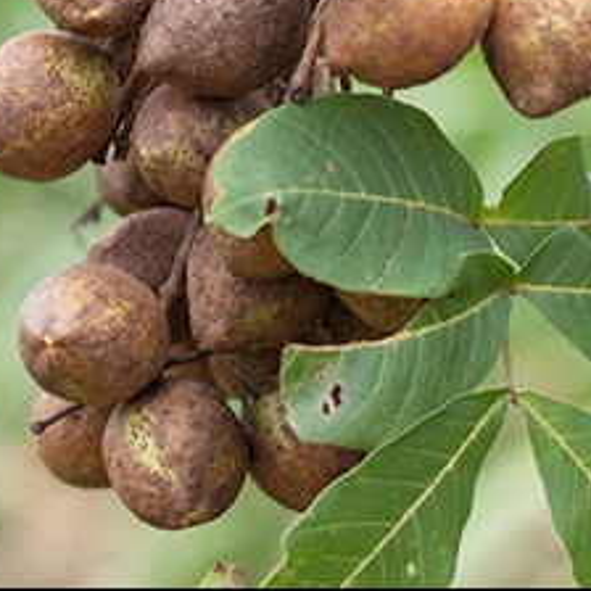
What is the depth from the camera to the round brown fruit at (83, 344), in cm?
50.6
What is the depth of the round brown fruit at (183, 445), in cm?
50.6
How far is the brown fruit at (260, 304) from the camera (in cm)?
49.9
